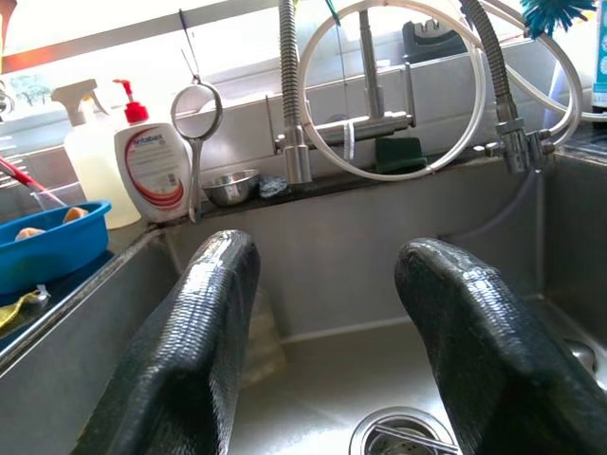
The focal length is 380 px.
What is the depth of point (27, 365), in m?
0.276
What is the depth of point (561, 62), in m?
0.381
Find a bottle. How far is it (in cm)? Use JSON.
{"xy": [89, 142], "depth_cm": 51.5}
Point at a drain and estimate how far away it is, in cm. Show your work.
Pixel: (372, 440)
Edge pixels: (355, 430), (447, 430)
Span in the image = 447 - 355 = 92 px
Physical span ~ 9.9 cm
Depth = focal length * physical span / span in the image = 380 * 9.9 / 92 = 40.9 cm
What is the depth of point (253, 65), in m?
0.571
